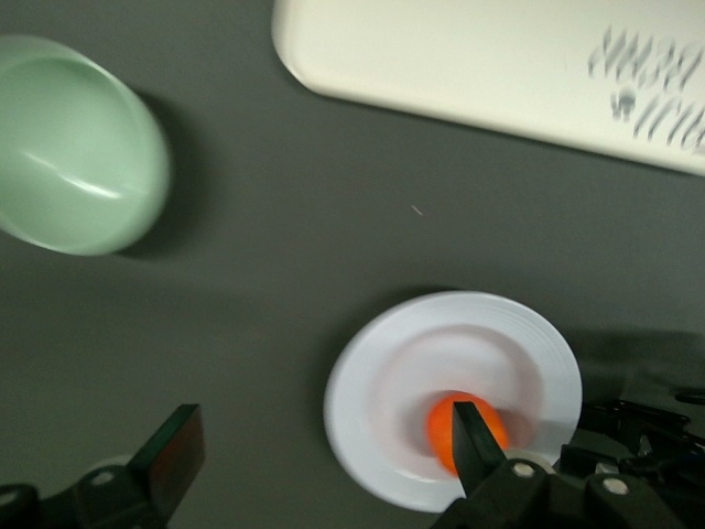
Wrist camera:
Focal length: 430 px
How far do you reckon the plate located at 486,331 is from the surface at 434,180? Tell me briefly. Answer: Going straight from the plate located at 486,331 to the surface at 434,180 covers 5.3 in.
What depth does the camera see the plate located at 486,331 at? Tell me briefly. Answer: The z-distance from the camera to the plate located at 486,331 is 14.3 in.
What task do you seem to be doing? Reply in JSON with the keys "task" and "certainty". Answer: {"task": "picking up or placing a round orange object at a white plate", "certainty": "direction of the move is unclear from one frame"}
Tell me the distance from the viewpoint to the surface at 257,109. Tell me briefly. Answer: Relative to the camera, the surface at 257,109 sits at a depth of 13.0 in.
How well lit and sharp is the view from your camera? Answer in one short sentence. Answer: The view is rather dim and slightly soft, but the main objects are still easy to make out.
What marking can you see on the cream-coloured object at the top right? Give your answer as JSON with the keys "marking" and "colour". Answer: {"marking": "stylised, slanted lettering in two rows", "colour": "dark grey"}
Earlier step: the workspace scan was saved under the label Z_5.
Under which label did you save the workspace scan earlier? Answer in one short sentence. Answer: The workspace scan was saved under the label Z_5.
